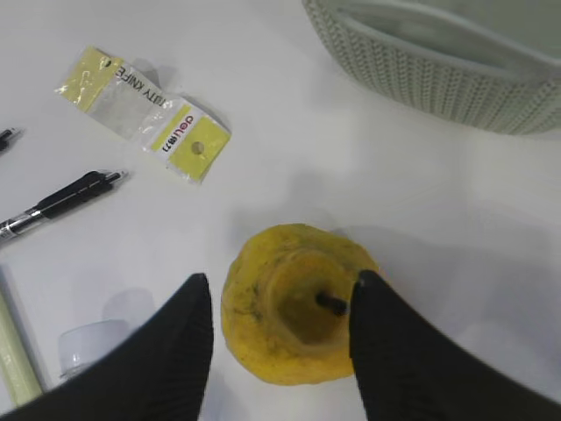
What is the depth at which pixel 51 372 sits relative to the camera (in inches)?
9.60

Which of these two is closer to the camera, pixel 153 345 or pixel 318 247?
pixel 153 345

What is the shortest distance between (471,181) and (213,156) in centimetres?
14.1

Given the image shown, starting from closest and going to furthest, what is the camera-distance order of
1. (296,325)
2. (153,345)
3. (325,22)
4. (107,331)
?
(153,345) → (296,325) → (325,22) → (107,331)

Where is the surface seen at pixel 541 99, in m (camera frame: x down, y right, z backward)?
(-0.033, 0.091, -0.151)

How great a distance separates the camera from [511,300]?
0.197 metres

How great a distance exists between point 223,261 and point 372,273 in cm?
13.4

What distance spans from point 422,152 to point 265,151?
0.281ft

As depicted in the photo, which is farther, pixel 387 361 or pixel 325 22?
pixel 325 22

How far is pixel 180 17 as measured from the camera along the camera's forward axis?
0.288 meters

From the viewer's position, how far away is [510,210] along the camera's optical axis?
207mm

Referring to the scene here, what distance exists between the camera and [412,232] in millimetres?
216

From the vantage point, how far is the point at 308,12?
18.4cm

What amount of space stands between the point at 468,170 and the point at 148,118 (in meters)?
0.190

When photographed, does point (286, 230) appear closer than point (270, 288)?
No

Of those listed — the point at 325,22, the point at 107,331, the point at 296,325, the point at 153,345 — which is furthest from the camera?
the point at 107,331

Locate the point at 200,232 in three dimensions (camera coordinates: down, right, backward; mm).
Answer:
(22, -46, -244)

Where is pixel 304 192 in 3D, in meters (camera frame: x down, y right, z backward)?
(-0.001, 0.012, -0.235)

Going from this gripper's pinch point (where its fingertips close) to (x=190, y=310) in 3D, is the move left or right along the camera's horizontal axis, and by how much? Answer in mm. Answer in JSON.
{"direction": "left", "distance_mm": 19}

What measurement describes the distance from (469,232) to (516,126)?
5.4 centimetres

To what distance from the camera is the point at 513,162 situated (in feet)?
0.697

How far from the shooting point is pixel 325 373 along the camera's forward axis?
16.5cm

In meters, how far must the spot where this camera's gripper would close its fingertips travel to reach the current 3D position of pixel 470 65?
0.101

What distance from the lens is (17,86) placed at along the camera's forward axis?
308 mm

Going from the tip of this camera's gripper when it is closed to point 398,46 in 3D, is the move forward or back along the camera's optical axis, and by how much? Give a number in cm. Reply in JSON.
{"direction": "forward", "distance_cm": 4.0}

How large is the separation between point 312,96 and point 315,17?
0.070m

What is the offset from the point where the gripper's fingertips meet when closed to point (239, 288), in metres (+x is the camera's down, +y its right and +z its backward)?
(0.012, -0.016, -0.051)
